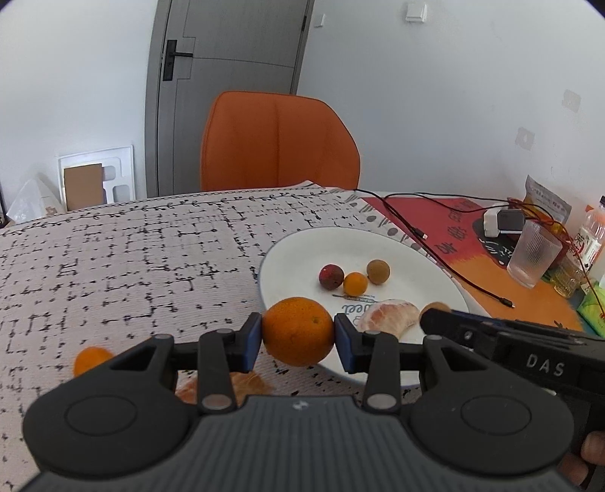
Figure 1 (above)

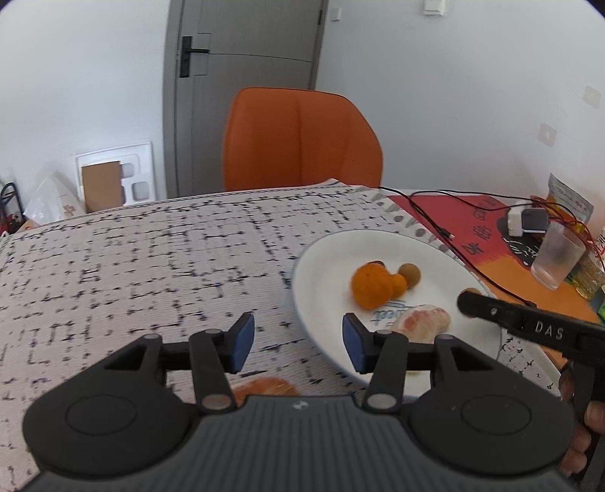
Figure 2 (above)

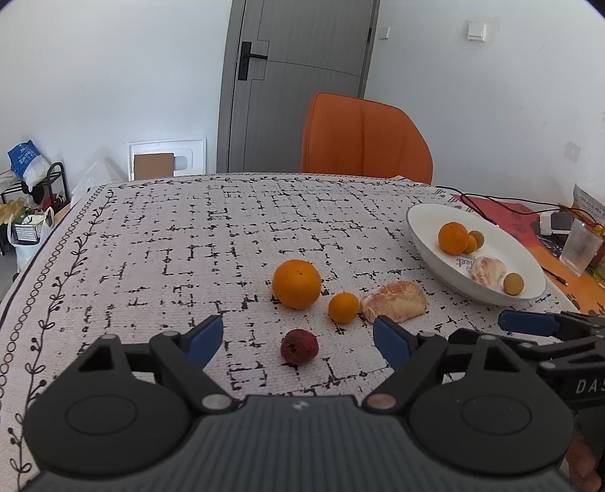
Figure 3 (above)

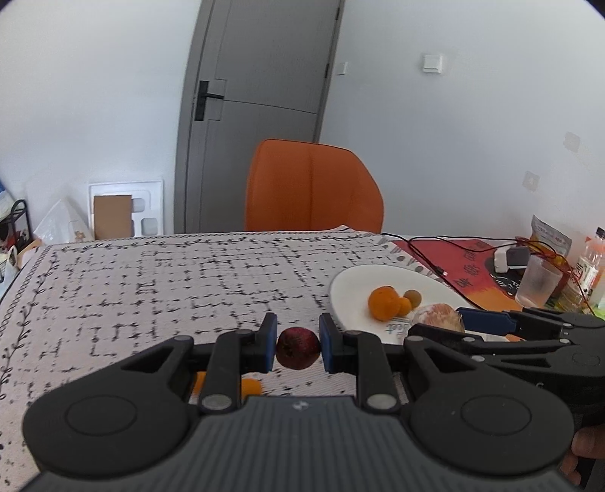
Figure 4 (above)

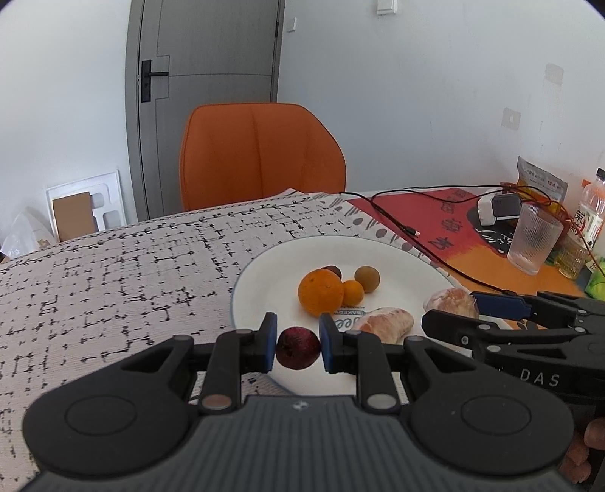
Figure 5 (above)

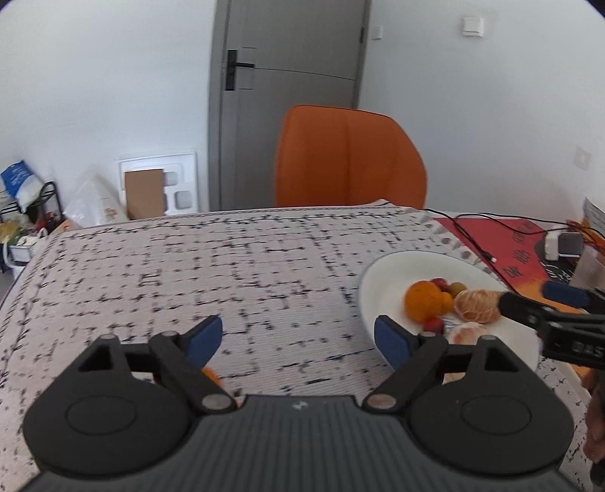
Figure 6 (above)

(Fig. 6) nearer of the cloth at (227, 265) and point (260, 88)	cloth at (227, 265)
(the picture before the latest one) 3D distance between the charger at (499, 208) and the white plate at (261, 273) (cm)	51.1
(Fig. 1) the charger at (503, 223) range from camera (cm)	49.3
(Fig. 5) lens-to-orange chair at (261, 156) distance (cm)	72.7
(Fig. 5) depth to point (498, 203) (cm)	47.0
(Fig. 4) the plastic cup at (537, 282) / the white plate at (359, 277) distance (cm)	40.3
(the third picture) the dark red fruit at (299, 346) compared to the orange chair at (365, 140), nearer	dark red fruit
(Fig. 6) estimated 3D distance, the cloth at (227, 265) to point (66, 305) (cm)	19.9
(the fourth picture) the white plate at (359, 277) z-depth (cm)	37.0
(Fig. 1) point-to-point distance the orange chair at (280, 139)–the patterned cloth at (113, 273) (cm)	60.9
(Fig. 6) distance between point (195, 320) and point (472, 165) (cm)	104.5
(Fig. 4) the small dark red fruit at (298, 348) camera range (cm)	12.4
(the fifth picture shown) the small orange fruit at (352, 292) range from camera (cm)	25.3
